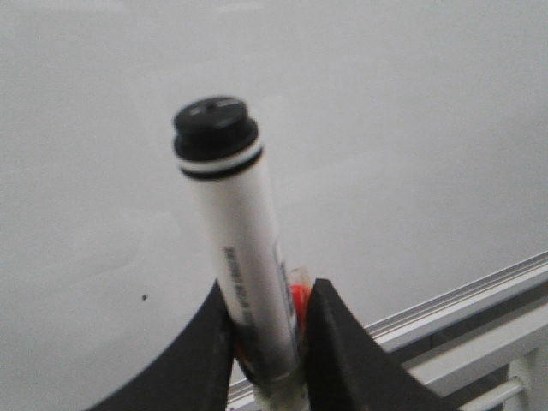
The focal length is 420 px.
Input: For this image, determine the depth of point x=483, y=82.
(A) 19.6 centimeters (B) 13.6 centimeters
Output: (A) 19.6 centimeters
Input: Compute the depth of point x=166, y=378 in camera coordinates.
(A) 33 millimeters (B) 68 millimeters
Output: (B) 68 millimeters
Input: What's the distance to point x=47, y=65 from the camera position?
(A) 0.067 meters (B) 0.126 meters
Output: (B) 0.126 meters
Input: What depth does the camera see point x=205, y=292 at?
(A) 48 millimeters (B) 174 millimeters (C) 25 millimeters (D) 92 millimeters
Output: (B) 174 millimeters
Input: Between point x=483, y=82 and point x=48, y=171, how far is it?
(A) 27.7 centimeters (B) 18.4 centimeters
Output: (B) 18.4 centimeters
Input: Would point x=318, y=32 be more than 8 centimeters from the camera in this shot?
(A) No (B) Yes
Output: (B) Yes
